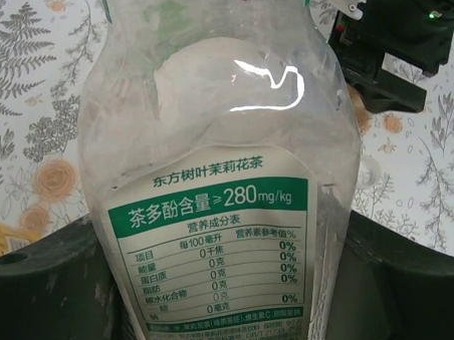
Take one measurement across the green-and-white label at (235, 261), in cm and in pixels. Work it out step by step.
True size ≈ 4.2 cm
Opposite edges: (119, 261), (313, 261)
Size in the image = 313 - 119 = 194 px
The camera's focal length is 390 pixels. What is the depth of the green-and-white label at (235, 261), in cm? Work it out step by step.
Depth = focal length × true size / size in the image = 390 × 4.2 / 194 = 8.4 cm
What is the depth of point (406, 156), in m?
0.398
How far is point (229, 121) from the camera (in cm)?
7.0
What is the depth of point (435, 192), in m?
0.386
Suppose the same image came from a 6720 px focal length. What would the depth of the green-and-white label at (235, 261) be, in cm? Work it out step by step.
Depth = focal length × true size / size in the image = 6720 × 4.2 / 194 = 145.5 cm
